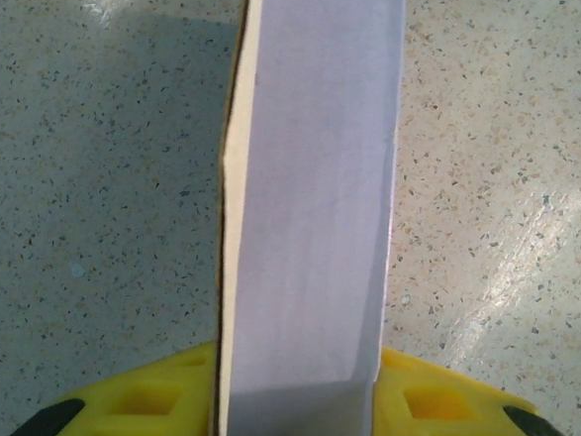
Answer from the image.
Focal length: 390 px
Farther one, the long white paper box @ (x=311, y=204) or the surface at (x=461, y=366)?
The surface at (x=461, y=366).
Need depth of the surface at (x=388, y=310) from the camera. (in metres)
0.194 m.
From this vantage point, how far off is the surface at (x=252, y=27) in metres?
0.070 m.
How far would I have to move to get from the long white paper box @ (x=311, y=204) to the surface at (x=388, y=310) in a straight line in metres?
0.142 m.
What's the camera-distance offset of the surface at (x=79, y=381) beyond the surface at (x=246, y=391) in metres?
0.135 m.
